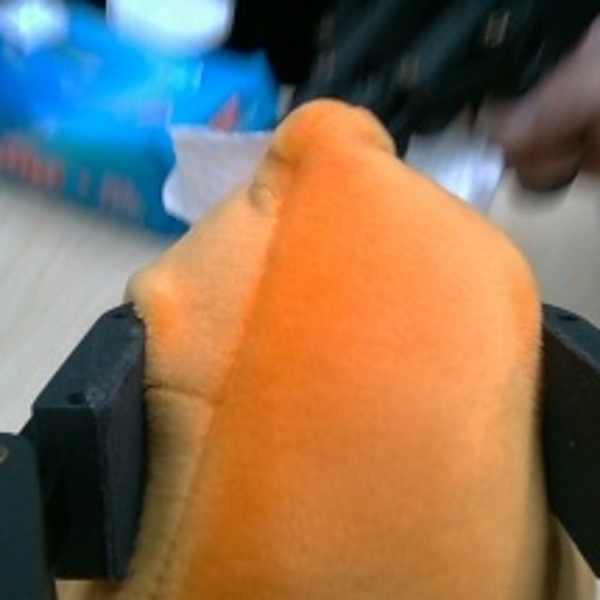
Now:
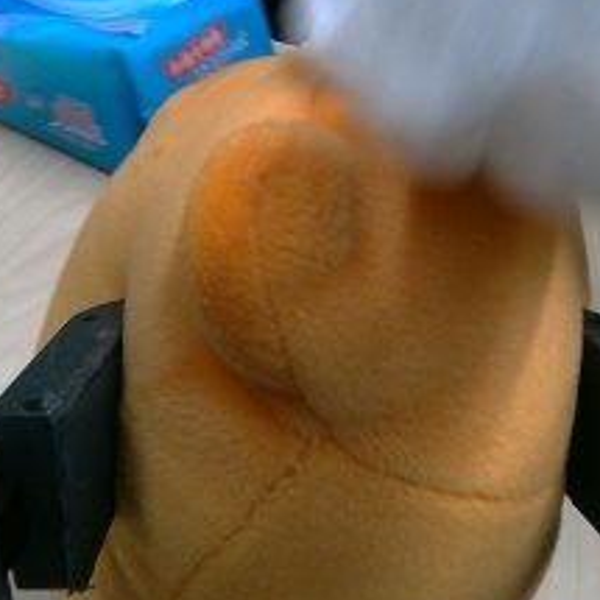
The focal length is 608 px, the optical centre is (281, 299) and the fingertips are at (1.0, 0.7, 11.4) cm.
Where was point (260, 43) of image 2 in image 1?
[272, 108]
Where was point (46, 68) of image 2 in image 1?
[91, 149]
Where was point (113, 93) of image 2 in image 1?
[149, 169]
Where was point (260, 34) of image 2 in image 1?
[269, 102]
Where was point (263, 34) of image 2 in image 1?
[273, 102]
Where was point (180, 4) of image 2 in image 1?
[199, 83]
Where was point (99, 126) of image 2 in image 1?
[139, 196]
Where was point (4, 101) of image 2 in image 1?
[56, 177]
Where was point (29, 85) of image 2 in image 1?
[78, 164]
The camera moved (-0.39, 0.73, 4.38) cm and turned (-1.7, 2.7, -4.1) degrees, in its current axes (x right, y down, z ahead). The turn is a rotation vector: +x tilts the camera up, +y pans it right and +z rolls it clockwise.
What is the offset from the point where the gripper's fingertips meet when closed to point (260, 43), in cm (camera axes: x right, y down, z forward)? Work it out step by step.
Same point in image 1: (272, 108)
Lens distortion: small
Corrected for the turn = (272, 108) rotated by (1.7, -2.7, 4.1) degrees = (258, 87)
Parallax in y = 87 - 43 = 44 px
Pixels from centre = 87 - 299 = -212 px
Depth = (focal length · move down - pixels from centre · move ahead) / parallax = (608 · 0.73 - (-212) · 4.38) / 44 = (443.84 - (-928.56)) / 44 = 1372.4 / 44 = 31.2 cm
Right of the camera = (x - centre x) · depth / focal length = (260 - 281) · 31.2 / 608 = -1.1 cm
Down from the camera = (y - centre y) · depth / focal length = (43 - 299) · 31.2 / 608 = -13.1 cm
From the fingertips = (right, down, depth) - fingertips = (-1.1, -13.1, 31.2) - (1.0, 0.7, 11.4) = (-2.1, -13.8, 19.8) cm
Between the fingers? no
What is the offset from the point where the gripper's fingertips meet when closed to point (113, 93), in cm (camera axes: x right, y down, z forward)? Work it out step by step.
Same point in image 1: (149, 169)
Lens distortion: small
Corrected for the turn = (149, 169) rotated by (1.7, -2.7, 4.1) degrees = (128, 138)
Parallax in y = 138 - 93 = 45 px
Pixels from centre = 138 - 299 = -161 px
Depth = (focal length · move down - pixels from centre · move ahead) / parallax = (608 · 0.73 - (-161) · 4.38) / 45 = (443.84 - (-705.18)) / 45 = 1149.02 / 45 = 25.5 cm
Right of the camera = (x - centre x) · depth / focal length = (113 - 281) · 25.5 / 608 = -7.0 cm
Down from the camera = (y - centre y) · depth / focal length = (93 - 299) · 25.5 / 608 = -8.6 cm
From the fingertips = (right, down, depth) - fingertips = (-7.0, -8.6, 25.5) - (1.0, 0.7, 11.4) = (-8.0, -9.3, 14.1) cm
Between the fingers? no
